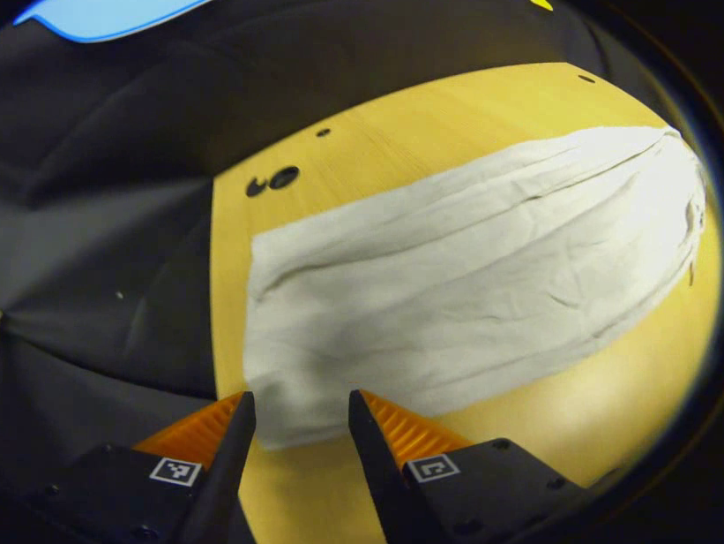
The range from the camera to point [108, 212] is 33.4 centimetres.
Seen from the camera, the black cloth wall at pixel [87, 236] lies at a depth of 31.2 centimetres.
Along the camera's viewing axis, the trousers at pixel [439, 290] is 22.2 centimetres out.
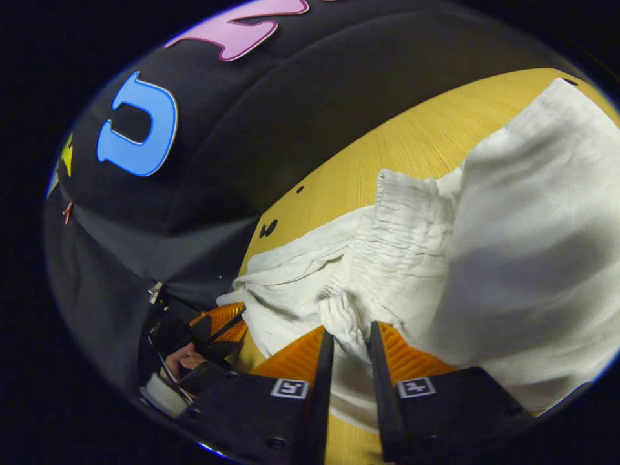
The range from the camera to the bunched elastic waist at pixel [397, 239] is 15.1 centimetres.
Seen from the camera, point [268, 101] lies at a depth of 32.0 centimetres.
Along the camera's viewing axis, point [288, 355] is 10.0 centimetres out.
